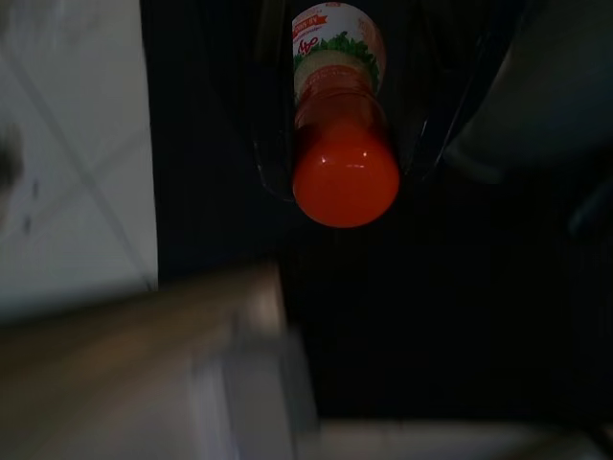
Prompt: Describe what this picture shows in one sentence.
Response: A bottle with a bright orange-red cap and a label with green leaves is between dark gripper fingers, with a dark area below and blurry pale surfaces around it.

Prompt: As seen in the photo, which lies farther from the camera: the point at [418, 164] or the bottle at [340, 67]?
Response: The bottle at [340, 67].

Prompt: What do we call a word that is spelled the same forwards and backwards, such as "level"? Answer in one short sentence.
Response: It is called a palindrome.

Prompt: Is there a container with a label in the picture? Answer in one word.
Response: Yes

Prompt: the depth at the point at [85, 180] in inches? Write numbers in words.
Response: Twenty-nine inches.

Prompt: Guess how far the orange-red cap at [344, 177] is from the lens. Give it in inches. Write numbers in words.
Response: Three inches.

